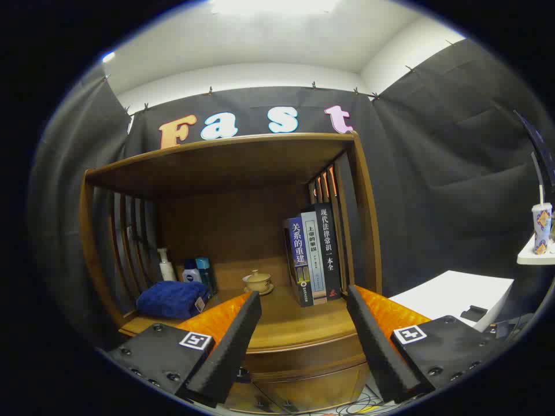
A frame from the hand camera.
How far back from the lens is the blue towel at (171, 299)?
A: 58cm
B: 17cm
C: 26cm
D: 39cm
D: 39cm
Compared with the point at (188, 238), is the teacup at (258, 282) closer to the camera?
A: No
B: Yes
B: Yes
Which is the more distant of the point at (376, 288) and the point at (219, 216)?
A: the point at (376, 288)
B: the point at (219, 216)
B: the point at (219, 216)
Tell me the distance from the viewpoint to the point at (300, 109).
A: 232cm
B: 113cm
C: 55cm
B: 113cm
What's the distance from my viewpoint to the point at (199, 132)?
A: 455cm
B: 98cm
C: 211cm
D: 45cm
B: 98cm
Find the distance between the point at (383, 235) and the camera.
A: 201cm
B: 105cm
B: 105cm
